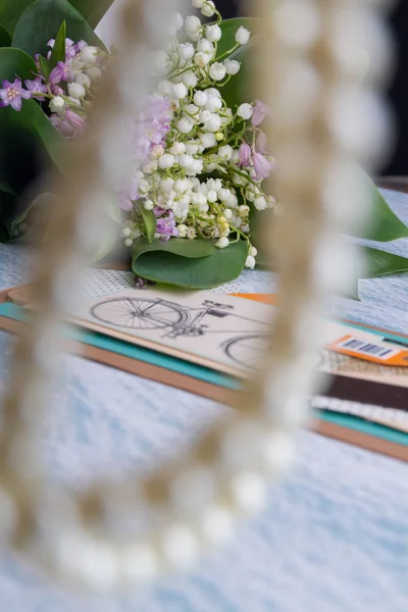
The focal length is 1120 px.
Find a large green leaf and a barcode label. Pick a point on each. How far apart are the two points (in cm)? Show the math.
Large green leaf: pixel (188, 262), depth ≈ 55.4 cm
Barcode label: pixel (367, 349), depth ≈ 45.5 cm
Gap in the image plane ≈ 8.4 cm
Depth gap = 55.4 - 45.5 = 9.9 cm
Total distance = √(gap in the image plane² + depth gap²) = √(8.4² + 9.9²) = 13.0 cm
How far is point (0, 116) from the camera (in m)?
0.574
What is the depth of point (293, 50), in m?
0.231
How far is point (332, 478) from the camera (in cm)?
36.7
